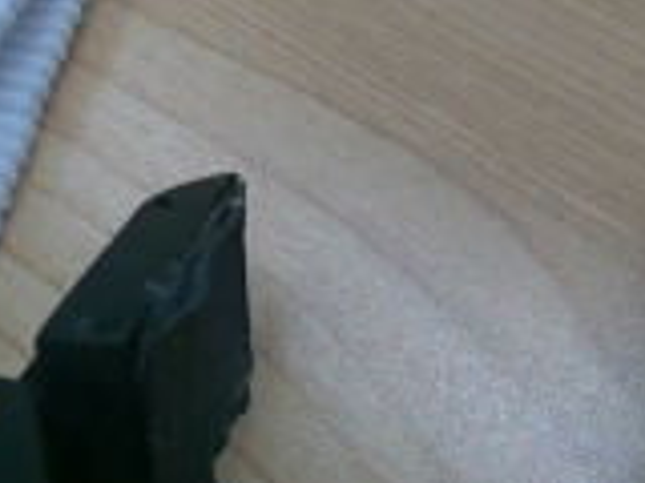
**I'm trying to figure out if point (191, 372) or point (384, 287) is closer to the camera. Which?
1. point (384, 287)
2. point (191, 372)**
2

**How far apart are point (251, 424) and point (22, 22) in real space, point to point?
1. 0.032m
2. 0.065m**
2

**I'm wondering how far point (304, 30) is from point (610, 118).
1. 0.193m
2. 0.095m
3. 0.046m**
3

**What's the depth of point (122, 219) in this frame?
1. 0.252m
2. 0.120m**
2

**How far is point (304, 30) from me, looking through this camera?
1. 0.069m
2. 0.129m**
2

